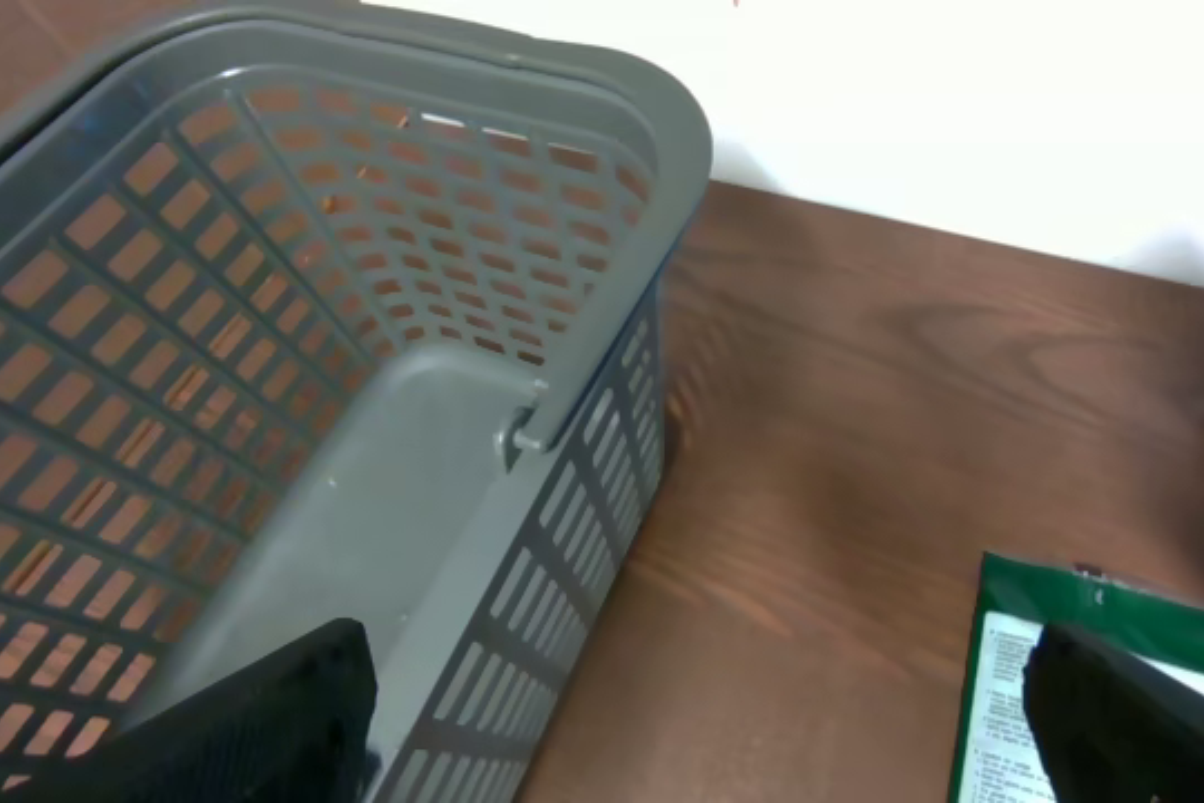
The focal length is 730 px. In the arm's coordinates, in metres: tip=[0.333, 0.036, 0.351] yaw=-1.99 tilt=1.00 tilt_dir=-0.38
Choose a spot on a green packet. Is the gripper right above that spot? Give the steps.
Green packet: pixel (1160, 627)
Going straight down, the gripper lands at: (730, 796)
Gap right in the picture ≈ 0.259 m
Gap up in the picture ≈ 0.088 m
Picture right, in the arm's axes = (cos(yaw), sin(yaw)) = (cos(-1.99), sin(-1.99)) = (-0.407, -0.913)
Picture up, in the arm's axes = (-sin(yaw), cos(yaw)) = (0.913, -0.407)
Move = gap right × picture right + gap up × picture up = 0.259 × (-0.407, -0.913) + 0.088 × (0.913, -0.407) = (-0.025, -0.272) m
Target = tip + move = (0.333, 0.036) + (-0.025, -0.272) = (0.308, -0.236) m
Length of the move = √((-0.025)² + (-0.272)²) = 0.273 m
Lined up (within 0.02 m)? 0.273 ≥ 0.02, so no
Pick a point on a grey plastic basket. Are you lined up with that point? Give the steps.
Grey plastic basket: pixel (337, 210)
Going straight down, the gripper lands at: (730, 796)
Gap right in the picture ≈ -0.226 m
Gap up in the picture ≈ 0.299 m
Picture right, in the arm's axes = (cos(yaw), sin(yaw)) = (cos(-1.99), sin(-1.99)) = (-0.407, -0.913)
Picture up, in the arm's axes = (-sin(yaw), cos(yaw)) = (0.913, -0.407)
Move = gap right × picture right + gap up × picture up = -0.226 × (-0.407, -0.913) + 0.299 × (0.913, -0.407) = (0.365, 0.085) m
Target = tip + move = (0.333, 0.036) + (0.365, 0.085) = (0.698, 0.121) m
Length of the move = √(0.365² + 0.085²) = 0.375 m
Lined up (within 0.02 m)? 0.375 ≥ 0.02, so no
